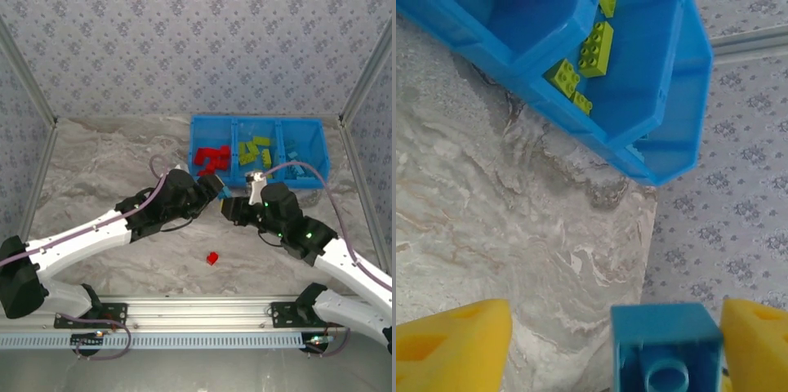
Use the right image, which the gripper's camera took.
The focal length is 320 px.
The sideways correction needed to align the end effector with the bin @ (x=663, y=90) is 2.3 inches right.
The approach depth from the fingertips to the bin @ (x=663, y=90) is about 12.8 inches.
